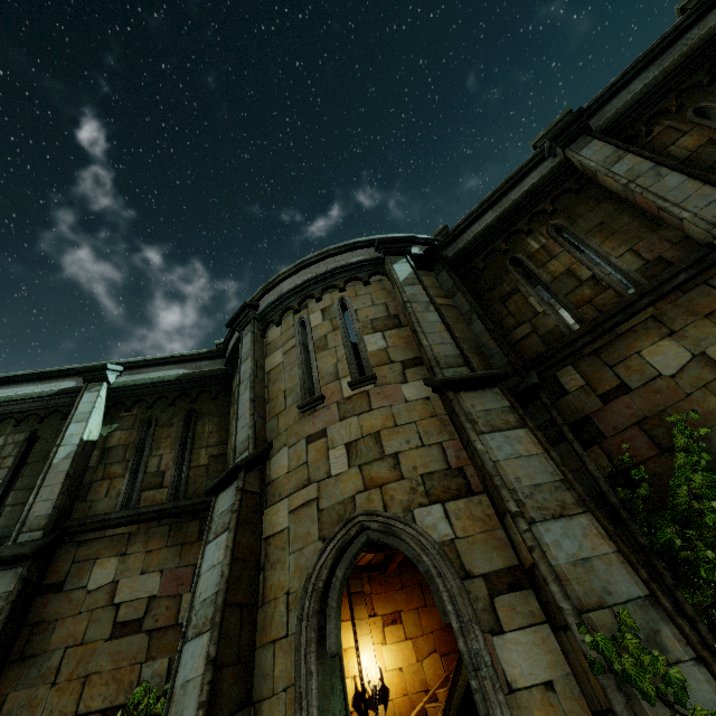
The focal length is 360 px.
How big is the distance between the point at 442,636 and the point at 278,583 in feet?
29.7

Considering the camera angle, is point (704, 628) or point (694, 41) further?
point (694, 41)

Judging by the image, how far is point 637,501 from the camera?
4.30 metres

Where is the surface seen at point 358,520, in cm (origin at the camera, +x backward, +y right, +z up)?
(-463, 1, -210)

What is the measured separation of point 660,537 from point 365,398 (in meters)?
3.98

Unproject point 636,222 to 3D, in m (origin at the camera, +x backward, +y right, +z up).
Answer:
(-6.16, 4.78, 2.34)

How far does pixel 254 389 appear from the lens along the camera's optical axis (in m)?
7.23

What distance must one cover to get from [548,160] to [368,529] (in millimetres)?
8503

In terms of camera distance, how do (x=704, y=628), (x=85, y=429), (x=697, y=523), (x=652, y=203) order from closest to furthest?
(x=704, y=628)
(x=697, y=523)
(x=652, y=203)
(x=85, y=429)

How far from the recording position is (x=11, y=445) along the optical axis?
8406 millimetres

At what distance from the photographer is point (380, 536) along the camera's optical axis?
4.59 m

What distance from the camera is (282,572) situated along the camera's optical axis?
4797mm

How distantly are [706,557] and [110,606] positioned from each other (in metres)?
8.39

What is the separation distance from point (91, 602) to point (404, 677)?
8734mm

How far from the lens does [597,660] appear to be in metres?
2.74

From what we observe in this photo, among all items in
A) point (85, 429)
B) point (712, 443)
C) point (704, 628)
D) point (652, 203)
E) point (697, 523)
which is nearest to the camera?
point (704, 628)

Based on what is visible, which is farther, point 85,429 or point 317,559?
point 85,429

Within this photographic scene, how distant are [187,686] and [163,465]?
195 inches

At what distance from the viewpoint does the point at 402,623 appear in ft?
36.6

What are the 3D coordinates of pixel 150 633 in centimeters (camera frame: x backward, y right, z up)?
(-579, -336, -446)

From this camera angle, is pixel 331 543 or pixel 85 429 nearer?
pixel 331 543

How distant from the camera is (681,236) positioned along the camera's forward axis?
5566 mm

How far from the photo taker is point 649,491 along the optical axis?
431cm
